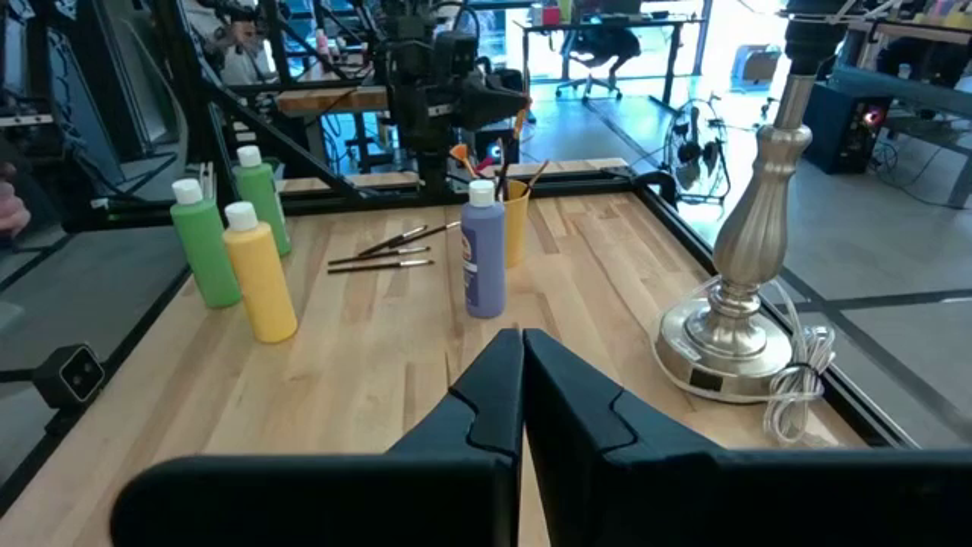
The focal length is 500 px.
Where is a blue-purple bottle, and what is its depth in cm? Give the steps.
Location: (483, 215)
Edge pixels: (463, 249), (503, 249)
Size in the image = 503 - 463 = 40 px
Physical size ≈ 4.5 cm
Depth = focal length · physical size / size in the image = 500 · 4.5 / 40 = 56.2 cm
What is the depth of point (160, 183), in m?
3.456
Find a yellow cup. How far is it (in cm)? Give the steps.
Location: (518, 204)
Edge pixels: (512, 266), (518, 182)
Size in the image = √((518 - 512)² + (266 - 182)²) = 84 px
Physical size ≈ 11.8 cm
Depth = focal length · physical size / size in the image = 500 · 11.8 / 84 = 70.2 cm
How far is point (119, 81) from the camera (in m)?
3.423
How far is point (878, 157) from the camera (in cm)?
313.5
